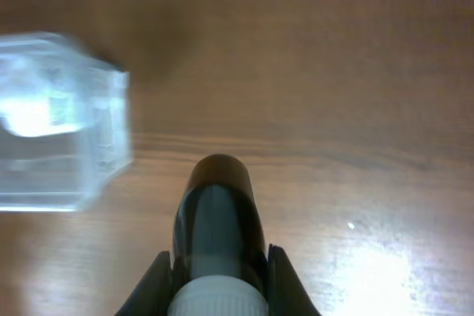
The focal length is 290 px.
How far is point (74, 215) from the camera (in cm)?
34.7
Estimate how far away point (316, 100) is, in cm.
27.2
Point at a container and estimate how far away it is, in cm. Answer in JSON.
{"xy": [48, 112], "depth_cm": 22.9}
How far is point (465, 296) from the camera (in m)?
0.285
